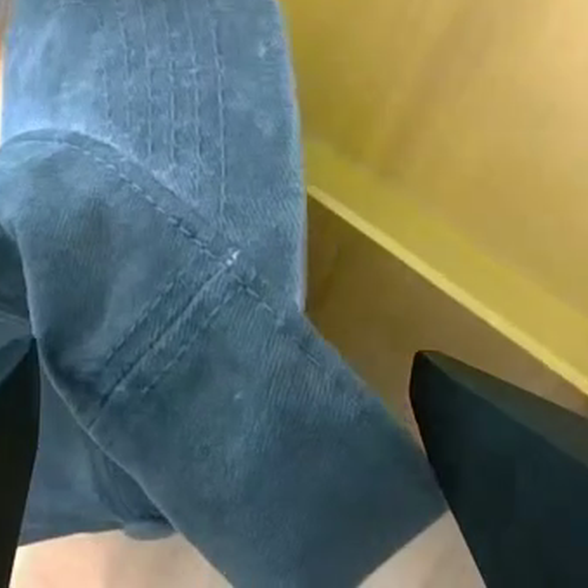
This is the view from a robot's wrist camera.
How much more forward travel do the fingers need to be level with the yellow bin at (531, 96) in millimeters? Number only.
Answer:
61
Tell me how to nudge the arm so it's aiming right at the yellow bin. (in millimeters) Number only. Use signs: + is right and up.
Answer:
+75, +51
